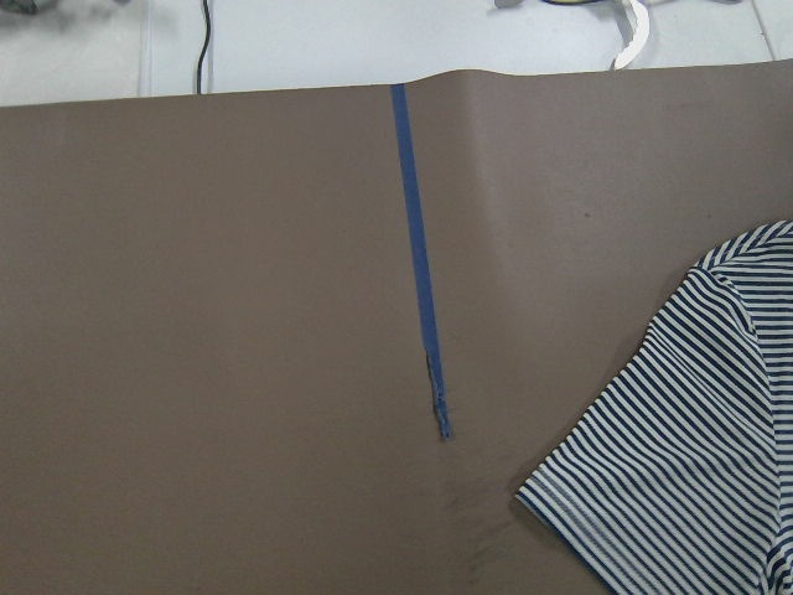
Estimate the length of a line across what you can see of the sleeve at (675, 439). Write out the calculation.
Actual size: about 12.8 cm
Opposite edges: (607, 386), (777, 520)
Size in the image = sqrt((777 - 607)^2 + (520 - 386)^2) = 216 px
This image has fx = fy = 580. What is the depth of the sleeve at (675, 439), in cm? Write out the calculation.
Depth = focal length * actual size / size in the image = 580 * 12.8 / 216 = 34.4 cm
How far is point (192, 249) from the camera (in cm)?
37.5
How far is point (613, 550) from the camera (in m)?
0.34
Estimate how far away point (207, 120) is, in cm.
40.4
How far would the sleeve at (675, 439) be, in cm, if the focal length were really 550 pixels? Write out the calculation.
Depth = focal length * actual size / size in the image = 550 * 12.8 / 216 = 32.6 cm
